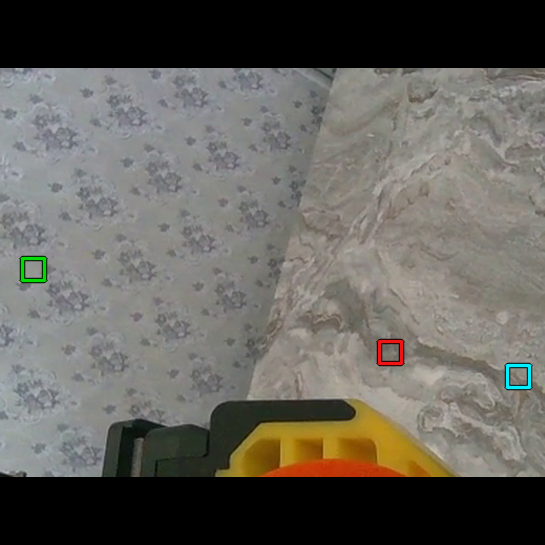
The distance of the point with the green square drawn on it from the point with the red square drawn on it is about 412 millimeters.
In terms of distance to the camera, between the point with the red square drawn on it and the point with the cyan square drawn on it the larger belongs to the point with the red square drawn on it.
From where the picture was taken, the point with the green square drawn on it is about 649 millimeters away.
